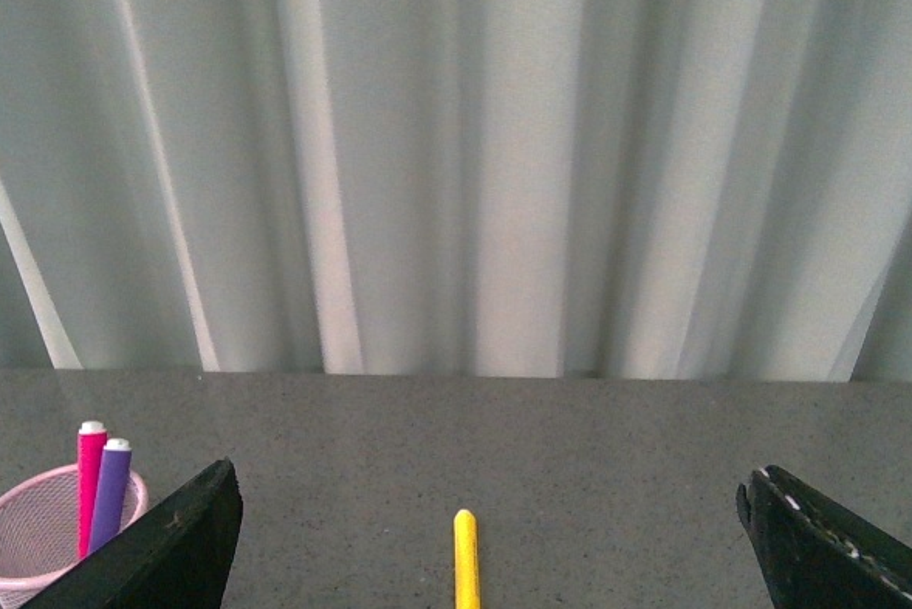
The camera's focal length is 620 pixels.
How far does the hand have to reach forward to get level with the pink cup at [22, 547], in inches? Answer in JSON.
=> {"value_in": 6.8}
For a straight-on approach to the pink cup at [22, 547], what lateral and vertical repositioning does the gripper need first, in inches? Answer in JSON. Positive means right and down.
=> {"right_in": -9.8, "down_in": 8.4}
